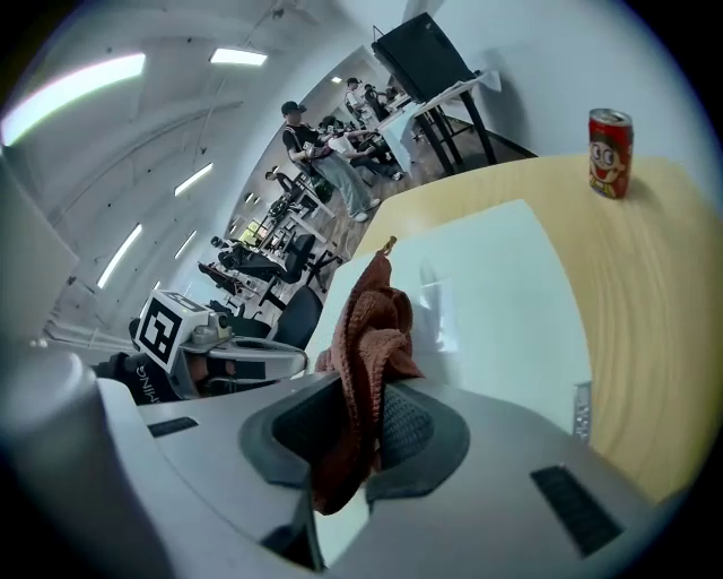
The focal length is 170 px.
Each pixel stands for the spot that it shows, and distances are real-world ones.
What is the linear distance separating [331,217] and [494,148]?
2.771 metres

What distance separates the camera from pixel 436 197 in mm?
280

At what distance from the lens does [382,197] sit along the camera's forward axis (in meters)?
2.136

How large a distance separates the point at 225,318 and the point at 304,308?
2.852ft

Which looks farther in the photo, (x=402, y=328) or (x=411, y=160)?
(x=411, y=160)

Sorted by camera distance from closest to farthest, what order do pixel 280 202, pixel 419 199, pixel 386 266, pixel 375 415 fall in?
1. pixel 375 415
2. pixel 386 266
3. pixel 419 199
4. pixel 280 202

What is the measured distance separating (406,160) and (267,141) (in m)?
4.453

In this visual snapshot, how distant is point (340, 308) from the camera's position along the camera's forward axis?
207 mm

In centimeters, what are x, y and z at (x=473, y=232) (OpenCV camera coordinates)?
(9.8, -4.6, 12.8)

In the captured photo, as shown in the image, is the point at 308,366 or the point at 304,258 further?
the point at 304,258

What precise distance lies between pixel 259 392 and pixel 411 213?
0.340m

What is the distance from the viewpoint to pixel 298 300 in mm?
1139

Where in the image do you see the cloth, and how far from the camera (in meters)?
(367,339), 0.093 meters

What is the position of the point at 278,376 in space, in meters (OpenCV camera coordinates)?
(-0.090, 0.100, 0.165)

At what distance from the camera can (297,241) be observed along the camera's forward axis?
1.842m

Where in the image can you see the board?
[496,294]

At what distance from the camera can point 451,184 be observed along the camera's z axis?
0.267 m

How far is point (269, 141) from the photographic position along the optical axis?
10.990 ft

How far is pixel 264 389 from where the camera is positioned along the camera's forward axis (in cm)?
6.5
